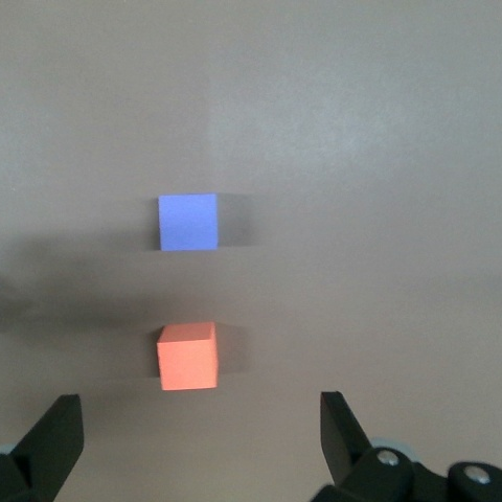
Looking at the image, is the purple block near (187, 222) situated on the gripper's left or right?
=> Left.
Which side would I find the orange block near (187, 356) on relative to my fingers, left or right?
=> Left.
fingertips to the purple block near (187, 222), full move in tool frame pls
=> Left by 3.0 centimeters / up by 6.0 centimeters / forward by 27.9 centimeters.
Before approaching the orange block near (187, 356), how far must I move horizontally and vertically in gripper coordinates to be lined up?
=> Left by 3.3 centimeters / down by 9.4 centimeters.
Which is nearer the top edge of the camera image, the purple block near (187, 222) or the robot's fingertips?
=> The purple block near (187, 222).
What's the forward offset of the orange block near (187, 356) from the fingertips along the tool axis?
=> 29.5 centimeters.
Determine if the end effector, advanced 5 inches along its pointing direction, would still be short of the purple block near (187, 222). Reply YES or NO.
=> YES.
